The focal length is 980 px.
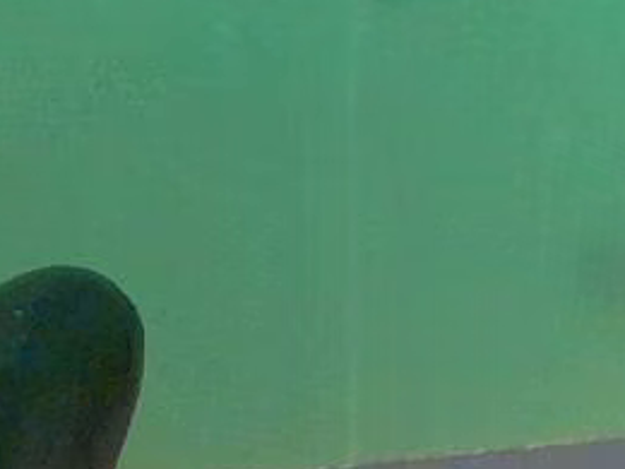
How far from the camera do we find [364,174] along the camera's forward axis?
0.235 metres

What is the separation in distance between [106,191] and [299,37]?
0.185 ft

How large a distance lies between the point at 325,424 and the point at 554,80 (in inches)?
4.27

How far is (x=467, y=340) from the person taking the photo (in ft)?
0.848

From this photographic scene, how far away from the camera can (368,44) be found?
22.1 centimetres

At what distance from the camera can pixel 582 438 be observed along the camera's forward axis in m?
0.280

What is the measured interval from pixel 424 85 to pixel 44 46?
84 millimetres

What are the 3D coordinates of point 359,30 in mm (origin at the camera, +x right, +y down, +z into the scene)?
(11, -46, 220)

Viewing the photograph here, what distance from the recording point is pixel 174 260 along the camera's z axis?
0.237 metres

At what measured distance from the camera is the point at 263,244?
0.238 meters

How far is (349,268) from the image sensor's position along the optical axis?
24.5cm

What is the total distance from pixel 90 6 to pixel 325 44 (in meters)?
0.051

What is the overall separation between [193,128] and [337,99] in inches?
1.32

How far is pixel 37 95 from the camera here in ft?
0.709

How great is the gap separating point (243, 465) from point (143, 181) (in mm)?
87

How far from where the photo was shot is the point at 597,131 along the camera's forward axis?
0.238m

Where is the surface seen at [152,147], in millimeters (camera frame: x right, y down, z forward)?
(-36, -20, 225)

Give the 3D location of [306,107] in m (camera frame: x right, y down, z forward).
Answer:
(-0.001, -0.029, 0.226)
